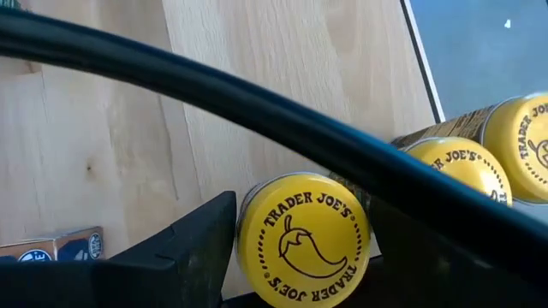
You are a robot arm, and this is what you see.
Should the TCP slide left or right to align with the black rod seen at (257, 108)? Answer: left
